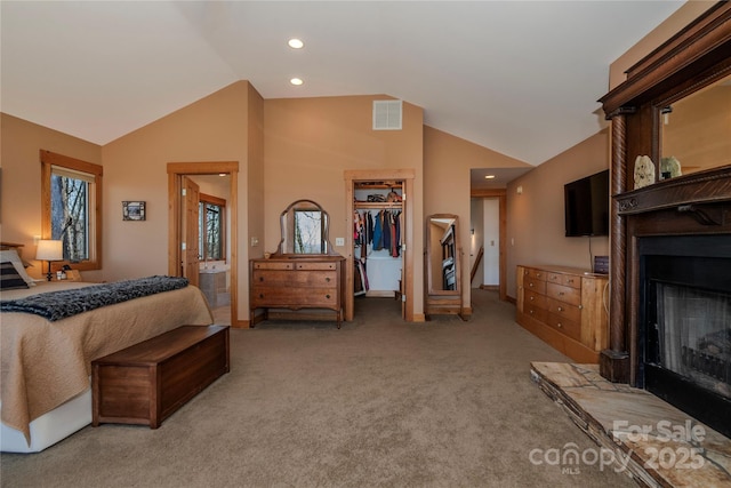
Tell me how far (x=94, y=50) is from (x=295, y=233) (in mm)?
2833

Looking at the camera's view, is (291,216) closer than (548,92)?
No

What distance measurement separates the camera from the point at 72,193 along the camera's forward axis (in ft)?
13.4

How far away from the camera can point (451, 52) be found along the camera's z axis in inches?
119

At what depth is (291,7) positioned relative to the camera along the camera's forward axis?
2781 mm

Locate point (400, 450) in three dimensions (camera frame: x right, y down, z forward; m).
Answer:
(0.18, 1.07, 1.64)

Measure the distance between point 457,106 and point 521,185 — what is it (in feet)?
6.97

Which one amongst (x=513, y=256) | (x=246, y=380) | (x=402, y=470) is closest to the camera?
(x=402, y=470)

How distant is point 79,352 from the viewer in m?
1.73

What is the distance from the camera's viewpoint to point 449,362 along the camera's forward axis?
9.30ft

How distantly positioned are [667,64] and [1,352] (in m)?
3.69

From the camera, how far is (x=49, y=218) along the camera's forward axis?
3709 mm

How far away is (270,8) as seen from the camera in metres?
2.82

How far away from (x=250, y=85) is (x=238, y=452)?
4.16 meters

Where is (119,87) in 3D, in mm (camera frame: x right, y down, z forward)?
(-2855, -1815, 3656)

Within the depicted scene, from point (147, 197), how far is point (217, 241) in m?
2.53

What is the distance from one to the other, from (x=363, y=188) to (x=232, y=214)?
2.42m

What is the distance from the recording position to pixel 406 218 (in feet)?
14.5

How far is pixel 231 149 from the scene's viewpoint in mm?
4137

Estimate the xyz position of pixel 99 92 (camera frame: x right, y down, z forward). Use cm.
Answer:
(-306, -175, 363)

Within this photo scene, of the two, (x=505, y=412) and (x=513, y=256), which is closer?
(x=505, y=412)

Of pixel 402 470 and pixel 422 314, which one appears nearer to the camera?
pixel 402 470

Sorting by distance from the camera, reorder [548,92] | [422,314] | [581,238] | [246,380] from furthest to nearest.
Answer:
1. [422,314]
2. [581,238]
3. [548,92]
4. [246,380]
